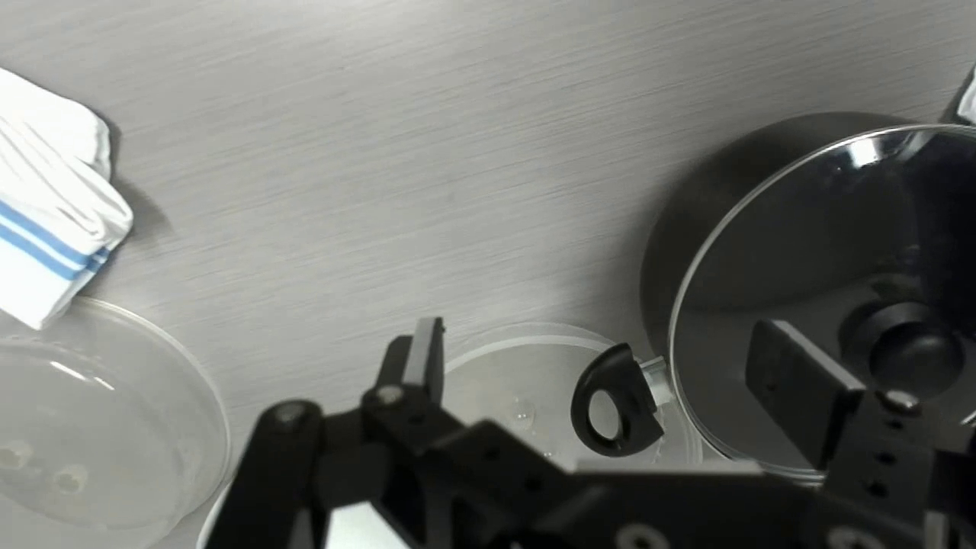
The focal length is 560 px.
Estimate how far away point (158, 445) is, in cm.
47.5
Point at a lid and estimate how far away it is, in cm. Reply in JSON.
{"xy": [845, 242], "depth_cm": 33.0}
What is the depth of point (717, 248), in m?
0.332
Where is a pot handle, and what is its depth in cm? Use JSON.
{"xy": [611, 376], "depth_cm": 36.5}
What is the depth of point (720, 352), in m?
0.360
